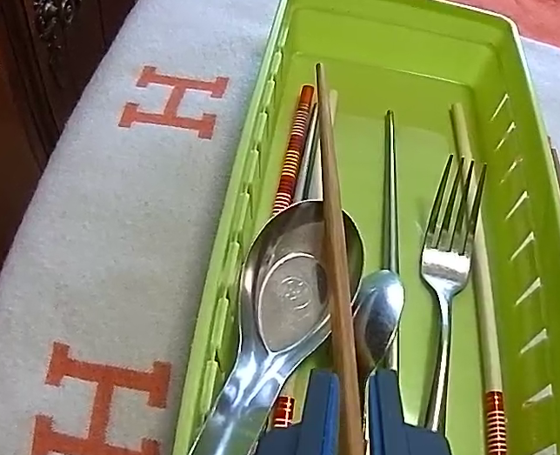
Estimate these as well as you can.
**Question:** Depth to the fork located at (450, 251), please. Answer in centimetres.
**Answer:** 21.2

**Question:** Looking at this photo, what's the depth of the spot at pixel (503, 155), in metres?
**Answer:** 0.225

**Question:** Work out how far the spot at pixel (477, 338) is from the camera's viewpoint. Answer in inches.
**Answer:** 7.6

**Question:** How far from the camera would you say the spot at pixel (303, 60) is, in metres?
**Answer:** 0.276

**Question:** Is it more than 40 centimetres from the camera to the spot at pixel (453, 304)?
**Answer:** No.

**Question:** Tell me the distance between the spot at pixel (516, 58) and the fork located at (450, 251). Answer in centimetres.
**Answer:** 10.5

